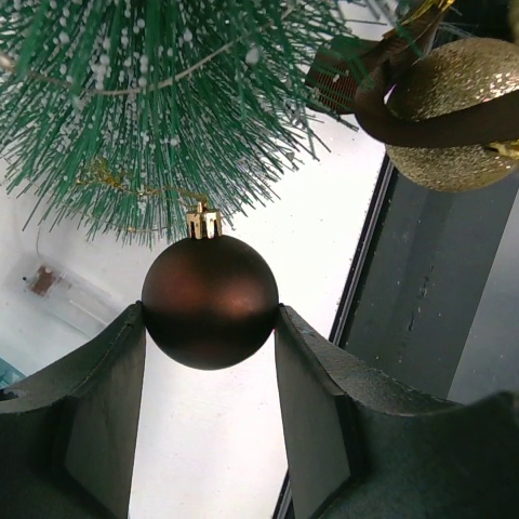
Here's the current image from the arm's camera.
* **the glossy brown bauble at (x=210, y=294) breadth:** 4.4 cm
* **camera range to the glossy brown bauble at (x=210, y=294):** 12.9 cm
